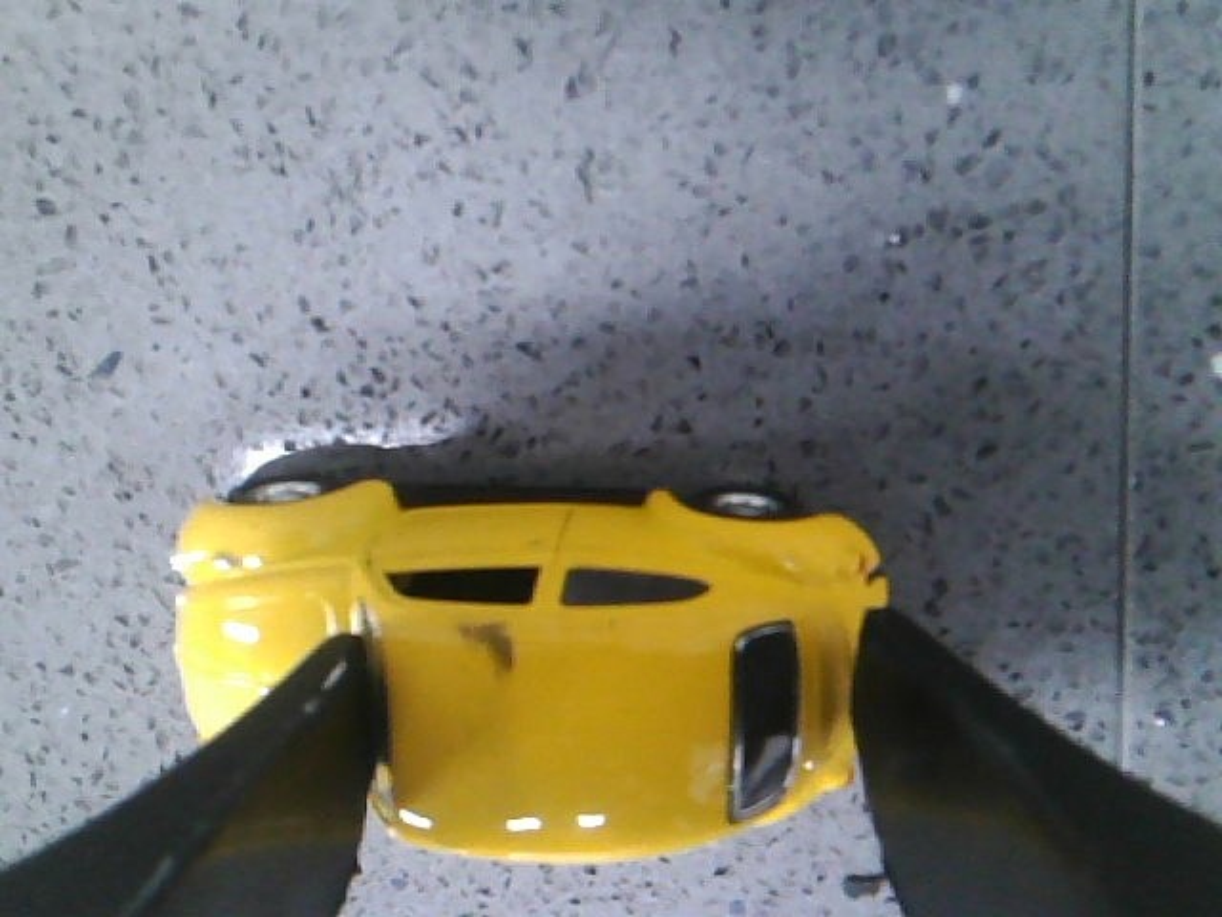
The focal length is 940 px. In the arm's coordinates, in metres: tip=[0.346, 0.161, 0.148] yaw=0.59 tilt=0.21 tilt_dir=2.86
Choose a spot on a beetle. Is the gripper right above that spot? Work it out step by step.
Beetle: at (575, 717)
Spot straight below the gripper: (629, 694)
Offset right in the picture ≈ -0.005 m
Offset up in the picture ≈ 0.001 m
Picture right, in the arm's axes = (cos(yaw), sin(yaw)) = (cos(0.59), sin(0.59)) = (0.831, 0.556)
Picture up, in the arm's axes = (-sin(yaw), cos(yaw)) = (-0.556, 0.831)
Move = offset right · picture right + offset up · picture up = -0.005 · (0.831, 0.556) + 0.001 · (-0.556, 0.831) = (-0.005, -0.002) m
Target = tip + move = (0.346, 0.161) + (-0.005, -0.002) = (0.341, 0.159) m
Distance to move = √((-0.005)² + (-0.002)²) = 0.005 m
Lined up (within 0.02 m)? 0.005 < 0.02, so yes
